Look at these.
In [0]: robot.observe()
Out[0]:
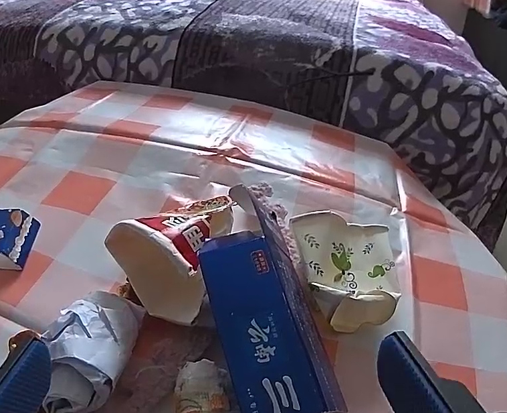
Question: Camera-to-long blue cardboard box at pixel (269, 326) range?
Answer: 20.6 centimetres, roughly.

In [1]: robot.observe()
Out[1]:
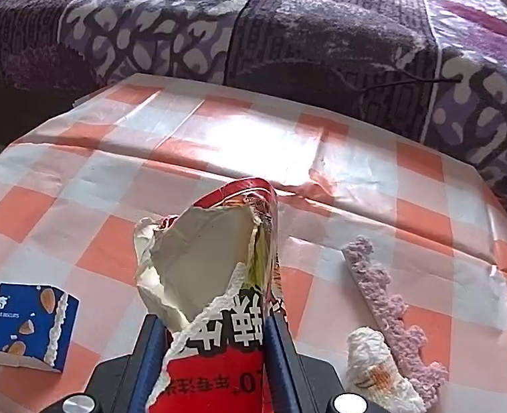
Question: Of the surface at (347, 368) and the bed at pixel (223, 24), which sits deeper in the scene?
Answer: The bed at pixel (223, 24) sits farther back.

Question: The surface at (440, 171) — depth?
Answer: Its depth is about 41.6 centimetres.

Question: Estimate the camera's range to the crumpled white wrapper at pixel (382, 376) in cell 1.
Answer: Its depth is about 21.5 centimetres.

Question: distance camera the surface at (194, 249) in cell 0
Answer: It's about 24.7 centimetres away.

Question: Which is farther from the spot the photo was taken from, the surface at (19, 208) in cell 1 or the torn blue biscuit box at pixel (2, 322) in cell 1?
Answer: It's the surface at (19, 208) in cell 1.

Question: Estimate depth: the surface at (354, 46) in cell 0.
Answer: Close to 57.6 centimetres.

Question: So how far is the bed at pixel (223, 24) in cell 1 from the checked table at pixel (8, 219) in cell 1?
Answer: Looks like 35.4 centimetres.

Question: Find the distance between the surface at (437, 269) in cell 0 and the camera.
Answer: About 34.2 centimetres from the camera.

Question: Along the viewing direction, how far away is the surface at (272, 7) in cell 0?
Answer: Depth: 71.9 centimetres.

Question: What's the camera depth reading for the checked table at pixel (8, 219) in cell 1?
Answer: Roughly 31.0 centimetres from the viewpoint.

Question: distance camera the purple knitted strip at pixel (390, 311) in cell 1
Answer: Approximately 26.7 centimetres.

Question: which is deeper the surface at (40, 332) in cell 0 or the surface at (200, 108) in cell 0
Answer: The surface at (200, 108) in cell 0 is more distant.

